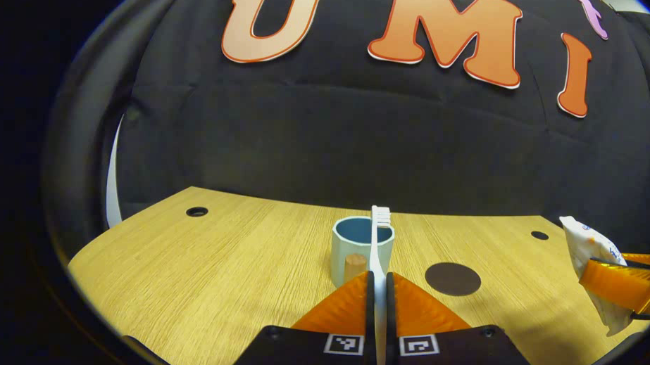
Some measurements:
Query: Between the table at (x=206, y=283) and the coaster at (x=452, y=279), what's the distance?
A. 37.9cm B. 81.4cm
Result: A.
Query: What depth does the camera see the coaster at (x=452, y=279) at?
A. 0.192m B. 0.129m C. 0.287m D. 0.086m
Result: C.
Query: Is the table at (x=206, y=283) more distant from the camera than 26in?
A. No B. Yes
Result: A.
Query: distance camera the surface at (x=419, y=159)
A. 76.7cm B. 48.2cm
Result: B.
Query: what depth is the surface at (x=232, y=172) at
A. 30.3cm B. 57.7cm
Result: B.
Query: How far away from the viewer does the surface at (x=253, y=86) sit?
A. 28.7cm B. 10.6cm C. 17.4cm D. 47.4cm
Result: D.
